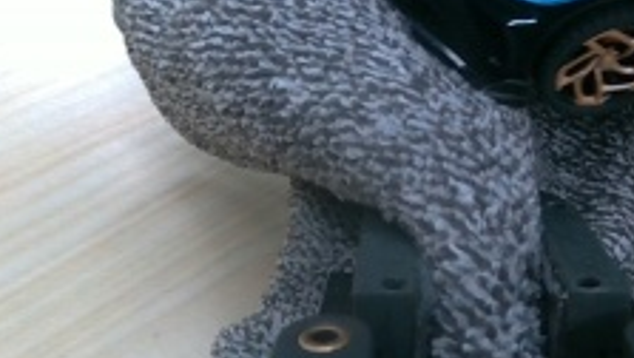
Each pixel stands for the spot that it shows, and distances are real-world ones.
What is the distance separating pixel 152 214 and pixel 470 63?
0.110 meters

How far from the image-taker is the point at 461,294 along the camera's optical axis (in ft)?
0.222

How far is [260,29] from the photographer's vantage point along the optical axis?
9.2 centimetres

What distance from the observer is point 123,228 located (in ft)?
0.548

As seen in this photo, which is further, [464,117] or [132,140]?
[132,140]

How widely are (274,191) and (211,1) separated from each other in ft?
0.280

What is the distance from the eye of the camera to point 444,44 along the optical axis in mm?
86

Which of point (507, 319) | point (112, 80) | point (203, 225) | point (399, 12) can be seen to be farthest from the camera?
point (112, 80)

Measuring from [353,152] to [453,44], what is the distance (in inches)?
0.85

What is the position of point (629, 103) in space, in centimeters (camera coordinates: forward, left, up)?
(9.0, -4.8, 1.2)

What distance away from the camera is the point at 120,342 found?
14.9cm

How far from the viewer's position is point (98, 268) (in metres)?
0.160

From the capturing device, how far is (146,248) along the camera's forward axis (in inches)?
6.46

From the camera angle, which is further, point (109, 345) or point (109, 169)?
point (109, 169)

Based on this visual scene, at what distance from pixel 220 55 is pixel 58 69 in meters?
0.123

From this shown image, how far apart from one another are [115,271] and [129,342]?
0.020 meters

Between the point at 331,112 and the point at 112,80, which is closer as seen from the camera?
the point at 331,112

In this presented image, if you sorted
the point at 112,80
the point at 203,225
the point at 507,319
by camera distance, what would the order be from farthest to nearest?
the point at 112,80 → the point at 203,225 → the point at 507,319

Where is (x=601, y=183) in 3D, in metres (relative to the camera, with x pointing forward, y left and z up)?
(0.098, -0.047, -0.001)

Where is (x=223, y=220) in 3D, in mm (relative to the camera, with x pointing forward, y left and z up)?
(170, 24, -11)

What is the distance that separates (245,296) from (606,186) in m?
0.093

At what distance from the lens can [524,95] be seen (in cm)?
8.3

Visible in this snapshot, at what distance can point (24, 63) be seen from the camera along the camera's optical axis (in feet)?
0.654
